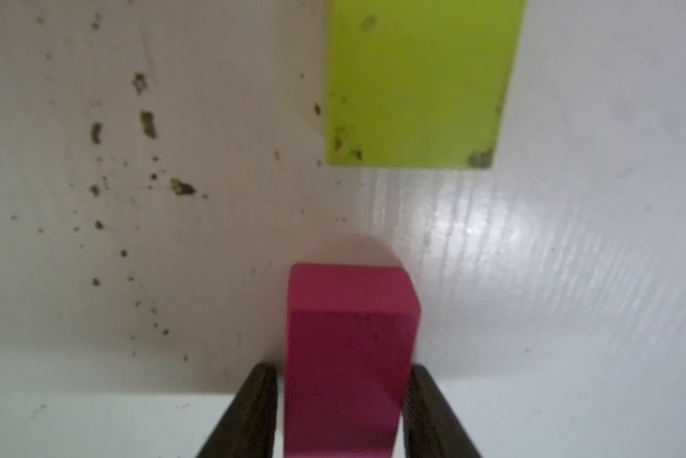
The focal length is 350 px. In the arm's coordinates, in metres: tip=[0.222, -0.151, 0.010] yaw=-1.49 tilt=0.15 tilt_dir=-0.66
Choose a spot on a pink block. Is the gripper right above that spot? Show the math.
Pink block: at (351, 306)
Where the gripper would land: (342, 382)
Gap right in the picture ≈ 0.001 m
Gap up in the picture ≈ 0.033 m
Picture right, in the arm's axes = (cos(yaw), sin(yaw)) = (cos(-1.49), sin(-1.49)) = (0.081, -0.997)
Picture up, in the arm's axes = (-sin(yaw), cos(yaw)) = (0.997, 0.081)
Move = gap right × picture right + gap up × picture up = 0.001 × (0.081, -0.997) + 0.033 × (0.997, 0.081) = (0.033, 0.002) m
Goal = tip + move = (0.222, -0.151) + (0.033, 0.002) = (0.255, -0.149) m
Length of the move = √(0.033² + 0.002²) = 0.033 m
Lined up (within 0.02 m)? 0.033 ≥ 0.02, so no
